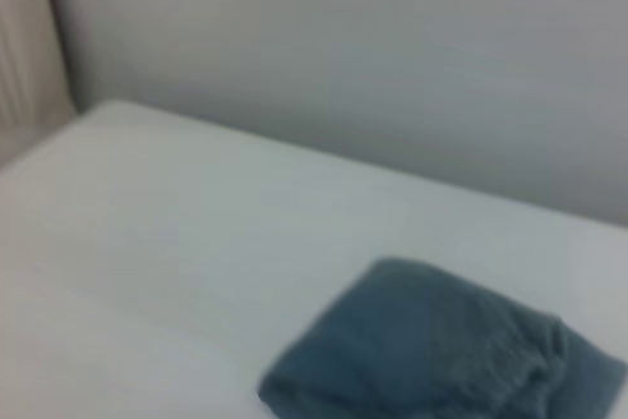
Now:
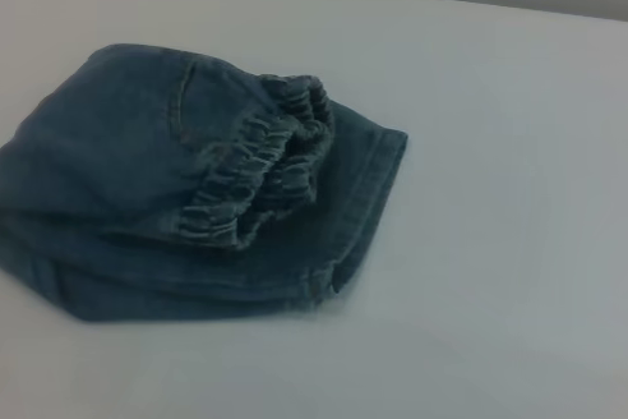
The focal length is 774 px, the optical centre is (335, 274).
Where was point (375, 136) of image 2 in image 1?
[601, 363]
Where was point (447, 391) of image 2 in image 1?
out of view
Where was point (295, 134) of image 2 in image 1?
[535, 365]
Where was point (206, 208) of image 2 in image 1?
[455, 415]
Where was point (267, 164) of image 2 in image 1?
[508, 386]
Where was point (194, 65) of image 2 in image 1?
[458, 290]
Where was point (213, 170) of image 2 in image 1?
[464, 384]
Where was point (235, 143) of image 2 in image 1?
[484, 364]
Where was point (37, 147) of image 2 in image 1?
[331, 341]
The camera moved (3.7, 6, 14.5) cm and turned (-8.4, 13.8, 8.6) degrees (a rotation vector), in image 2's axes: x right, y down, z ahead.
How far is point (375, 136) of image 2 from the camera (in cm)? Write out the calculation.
Same point in image 1: (601, 363)
Lens distortion: small
Corrected for the turn = (601, 363) rotated by (8.4, -13.8, -8.6) degrees = (406, 222)
Shift in y = 222 - 136 = 86 px
Pixels from centre = 222 - 274 = -52 px
Depth = (focal length * move down - pixels from centre * move ahead) / shift = (774 * 6 - (-52) * 14.5) / 86 = (4644 - (-754)) / 86 = 5398 / 86 = 62.8 cm
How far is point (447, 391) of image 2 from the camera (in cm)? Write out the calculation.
Same point in image 1: out of view, so can't triangulate
Depth by eye ~ 50.3 cm
